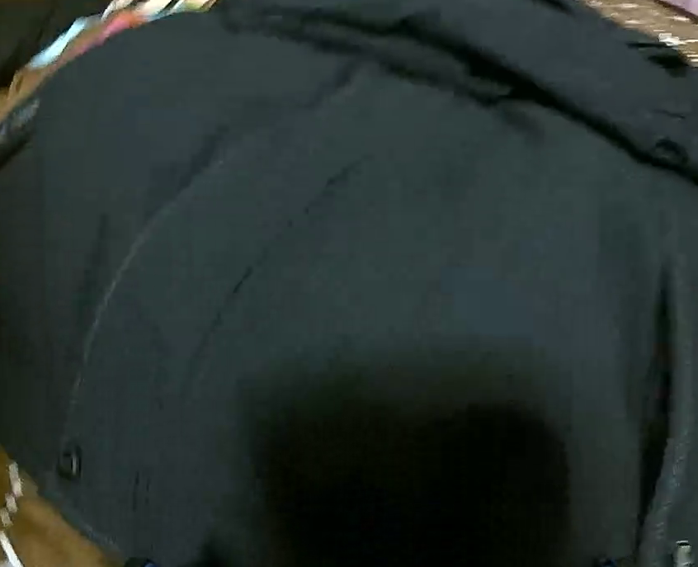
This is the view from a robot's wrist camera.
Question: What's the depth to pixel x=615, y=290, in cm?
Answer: 14.9cm, roughly.

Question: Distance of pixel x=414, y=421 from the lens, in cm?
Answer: It's 13.1cm away.

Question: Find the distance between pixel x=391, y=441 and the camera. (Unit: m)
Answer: That's 0.130m.

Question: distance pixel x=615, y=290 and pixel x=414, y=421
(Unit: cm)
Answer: About 8.0cm apart.

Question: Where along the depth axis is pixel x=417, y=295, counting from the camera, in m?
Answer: 0.150m from the camera.

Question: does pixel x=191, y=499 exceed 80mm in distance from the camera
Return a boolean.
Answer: True

